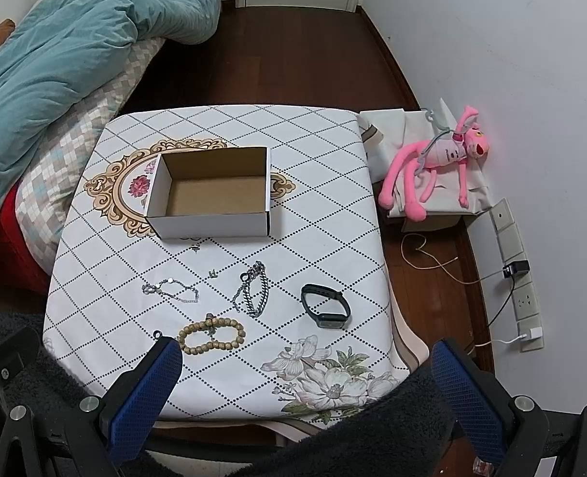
The depth of pixel 96,391 is 0.329 metres.
Seen from the camera, pixel 260,22 lies at a depth of 1.633 metres.
A string stretched from pixel 260,22 to pixel 332,72 would measure 0.786 metres.
The real-world distance between pixel 270,395 and pixel 270,263 is approximately 0.189 metres.
